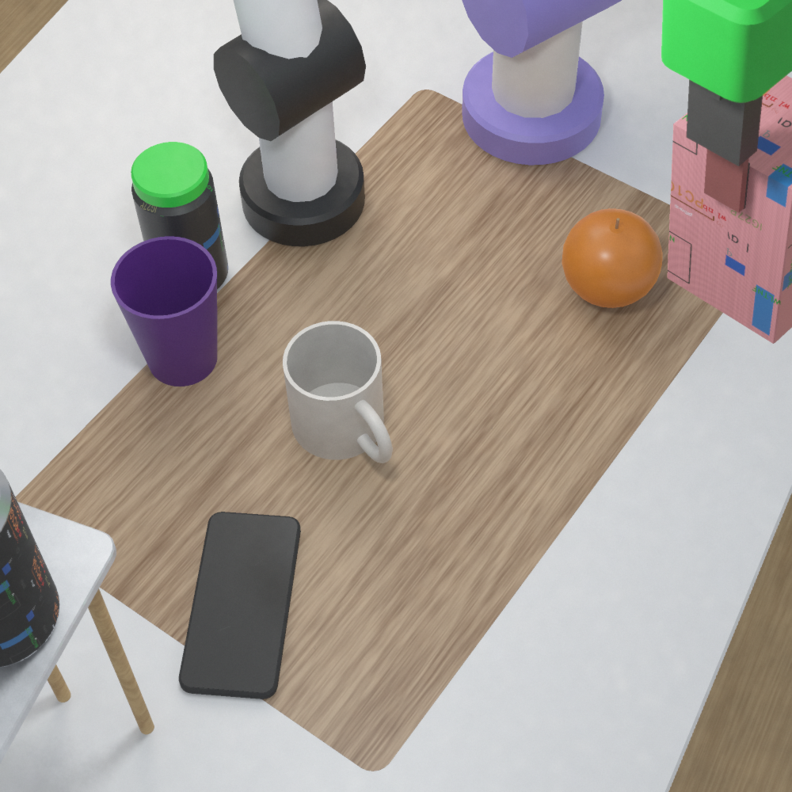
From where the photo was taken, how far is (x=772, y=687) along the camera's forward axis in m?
1.876

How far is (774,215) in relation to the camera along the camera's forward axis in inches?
29.65

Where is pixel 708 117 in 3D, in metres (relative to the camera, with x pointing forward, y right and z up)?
(0.717, 0.152, 0.136)

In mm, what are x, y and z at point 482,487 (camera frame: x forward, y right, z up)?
(1106, 65, -69)

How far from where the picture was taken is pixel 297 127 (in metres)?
1.157

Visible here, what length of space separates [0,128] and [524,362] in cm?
53.3

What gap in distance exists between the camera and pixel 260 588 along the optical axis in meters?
1.052

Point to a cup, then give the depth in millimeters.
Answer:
(166, 291), 1156 millimeters

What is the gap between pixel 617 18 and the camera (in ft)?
4.588

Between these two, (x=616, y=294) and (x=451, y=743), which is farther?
(x=616, y=294)

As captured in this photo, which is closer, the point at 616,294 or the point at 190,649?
the point at 190,649

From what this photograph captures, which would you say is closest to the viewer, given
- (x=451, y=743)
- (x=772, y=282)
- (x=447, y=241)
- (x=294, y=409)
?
(x=772, y=282)

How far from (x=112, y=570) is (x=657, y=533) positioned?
1.310 ft

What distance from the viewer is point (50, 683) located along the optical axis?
0.989 meters

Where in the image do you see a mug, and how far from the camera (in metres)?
[336, 373], 1.148 metres

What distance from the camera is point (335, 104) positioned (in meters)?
1.340

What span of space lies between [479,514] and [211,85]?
1.684 ft

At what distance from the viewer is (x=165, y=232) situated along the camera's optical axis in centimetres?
113.8

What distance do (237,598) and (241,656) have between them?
4.6 centimetres
